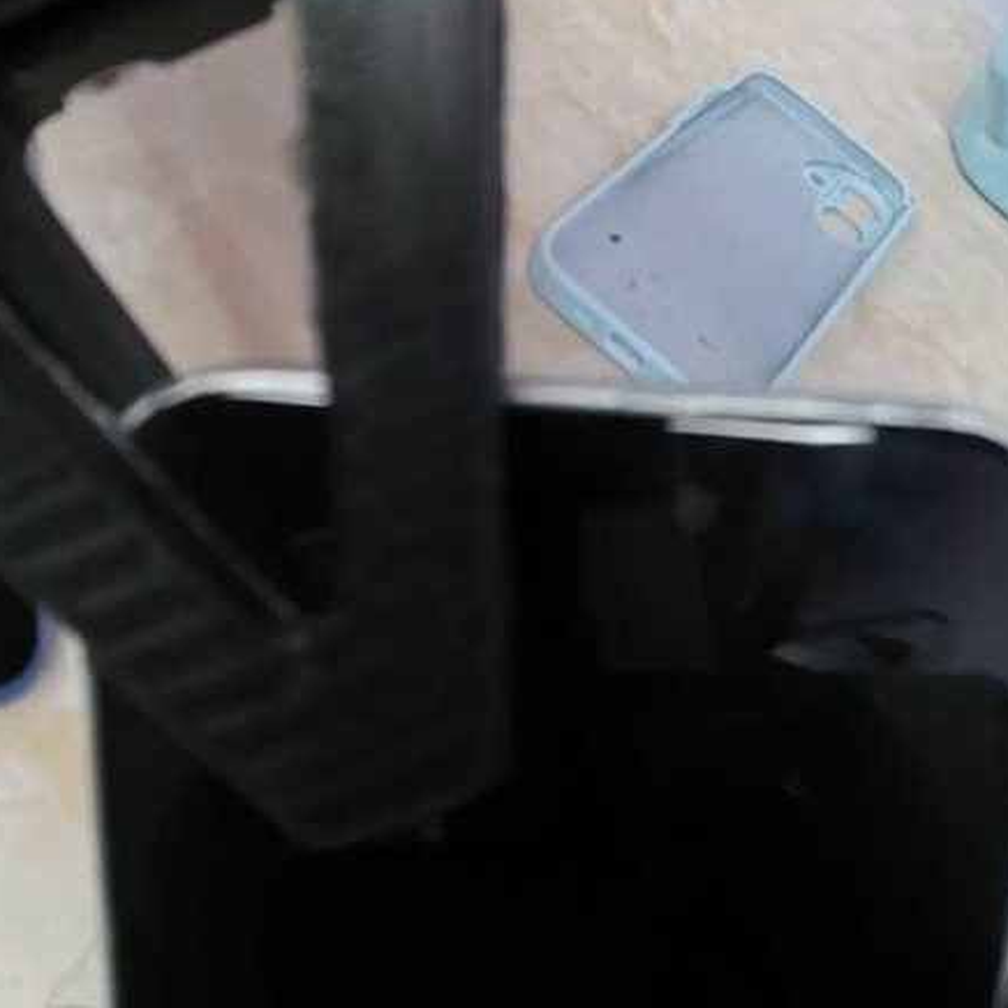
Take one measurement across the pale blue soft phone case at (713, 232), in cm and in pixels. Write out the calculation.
Physical size: about 7.7 cm
Opposite edges: (630, 160), (826, 330)
Size in pixels = sqrt((826 - 630)^2 + (330 - 160)^2) = 259 px
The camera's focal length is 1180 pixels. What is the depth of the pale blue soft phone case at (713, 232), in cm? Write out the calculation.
Depth = focal length * physical size / size in pixels = 1180 * 7.7 / 259 = 35.1 cm
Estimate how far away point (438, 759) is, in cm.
7.4
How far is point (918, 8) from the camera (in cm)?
49.4
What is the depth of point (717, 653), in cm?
8.3
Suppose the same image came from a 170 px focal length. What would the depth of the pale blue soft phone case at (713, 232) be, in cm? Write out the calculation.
Depth = focal length * physical size / size in pixels = 170 * 7.7 / 259 = 5.1 cm
